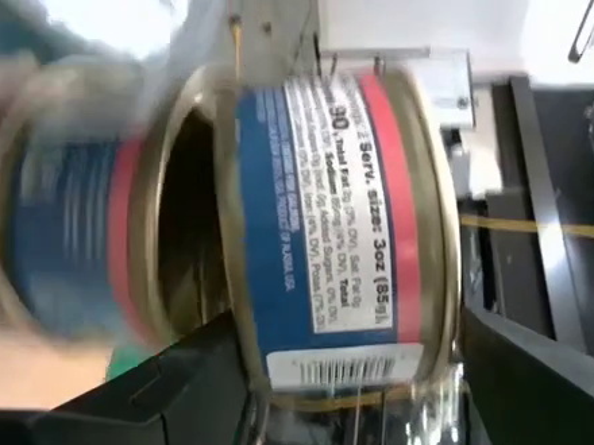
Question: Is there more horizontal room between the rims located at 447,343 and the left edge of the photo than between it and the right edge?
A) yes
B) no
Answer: A) yes

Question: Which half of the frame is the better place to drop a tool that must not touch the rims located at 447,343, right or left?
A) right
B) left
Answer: B) left

